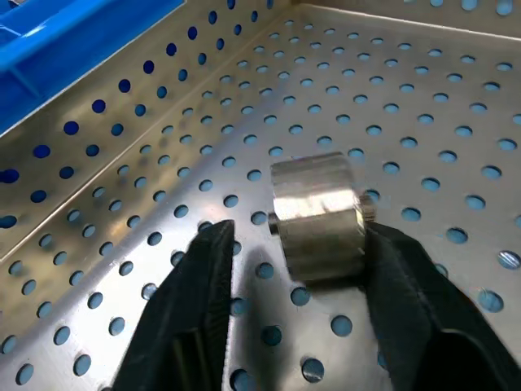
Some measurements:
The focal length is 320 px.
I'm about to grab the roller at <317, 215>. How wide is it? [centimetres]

2.8 centimetres

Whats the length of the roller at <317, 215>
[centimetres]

4.1 centimetres

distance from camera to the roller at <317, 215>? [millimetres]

89 millimetres

